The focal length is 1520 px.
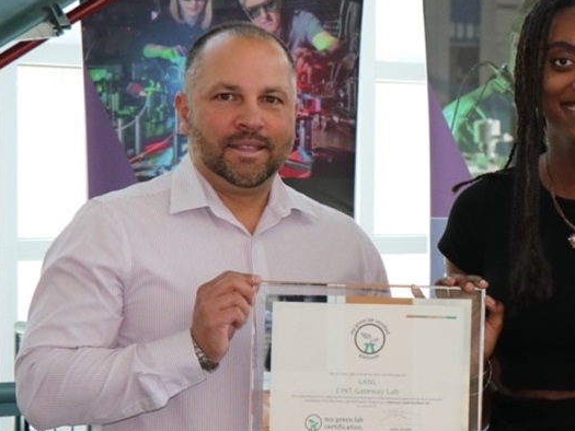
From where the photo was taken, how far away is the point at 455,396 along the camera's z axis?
2.38 metres

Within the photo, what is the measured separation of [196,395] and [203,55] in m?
0.55

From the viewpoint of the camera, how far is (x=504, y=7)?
245 inches

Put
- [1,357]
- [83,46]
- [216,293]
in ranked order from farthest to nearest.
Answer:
[1,357] > [83,46] > [216,293]

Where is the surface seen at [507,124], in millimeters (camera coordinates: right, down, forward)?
(909, -379, 6244)

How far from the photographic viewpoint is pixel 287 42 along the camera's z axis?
18.7 ft

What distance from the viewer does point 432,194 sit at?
20.7 feet

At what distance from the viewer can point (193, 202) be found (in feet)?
8.20

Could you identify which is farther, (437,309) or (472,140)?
(472,140)

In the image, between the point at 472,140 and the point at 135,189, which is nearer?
the point at 135,189

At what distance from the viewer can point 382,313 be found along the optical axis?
2411 millimetres

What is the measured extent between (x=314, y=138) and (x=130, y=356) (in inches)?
136

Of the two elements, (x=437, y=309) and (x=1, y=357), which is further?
(x=1, y=357)

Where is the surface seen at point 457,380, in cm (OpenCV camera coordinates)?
(27, 26, 238)

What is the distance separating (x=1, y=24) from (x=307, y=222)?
601mm

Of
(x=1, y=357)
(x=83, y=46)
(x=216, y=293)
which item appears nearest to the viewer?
(x=216, y=293)

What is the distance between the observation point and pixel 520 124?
2.44 meters

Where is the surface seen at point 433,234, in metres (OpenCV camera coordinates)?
(0.60, 0.08, 6.24)

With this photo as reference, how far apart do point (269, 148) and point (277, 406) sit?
415 mm

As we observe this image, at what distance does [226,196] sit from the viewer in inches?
100

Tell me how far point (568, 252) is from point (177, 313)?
631 millimetres

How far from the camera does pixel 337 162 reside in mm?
5751

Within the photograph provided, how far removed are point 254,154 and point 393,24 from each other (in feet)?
16.8
